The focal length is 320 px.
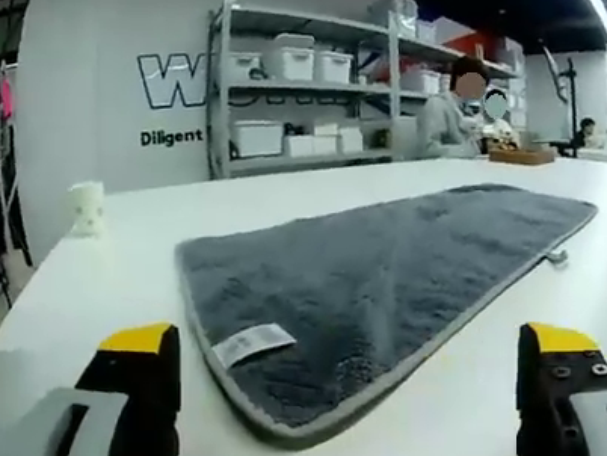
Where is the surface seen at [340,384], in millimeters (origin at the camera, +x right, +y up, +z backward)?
(18, -89, -165)

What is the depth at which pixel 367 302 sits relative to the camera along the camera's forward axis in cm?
25.3

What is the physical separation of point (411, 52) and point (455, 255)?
11.080ft

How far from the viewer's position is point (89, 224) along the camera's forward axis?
0.45 m

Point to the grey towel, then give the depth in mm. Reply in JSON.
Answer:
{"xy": [384, 280], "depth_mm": 291}

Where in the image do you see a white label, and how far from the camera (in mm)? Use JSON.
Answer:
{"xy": [251, 345], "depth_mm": 204}

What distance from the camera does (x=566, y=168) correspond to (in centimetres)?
103.1

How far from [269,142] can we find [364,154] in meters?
0.82

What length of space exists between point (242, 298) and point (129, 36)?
266.9 centimetres

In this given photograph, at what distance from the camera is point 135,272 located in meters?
0.34

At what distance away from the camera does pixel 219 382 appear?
0.18m

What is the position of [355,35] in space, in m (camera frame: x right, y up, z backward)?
(0.437, 1.736, -2.498)

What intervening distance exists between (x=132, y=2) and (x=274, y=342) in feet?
9.43

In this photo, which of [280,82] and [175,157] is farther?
[175,157]

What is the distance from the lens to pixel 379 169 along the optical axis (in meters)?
1.12

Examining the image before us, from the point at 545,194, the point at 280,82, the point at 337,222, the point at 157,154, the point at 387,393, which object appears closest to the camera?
the point at 387,393

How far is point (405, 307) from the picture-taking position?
0.24 m

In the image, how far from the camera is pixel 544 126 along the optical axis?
440.6cm

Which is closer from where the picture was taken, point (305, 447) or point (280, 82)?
point (305, 447)
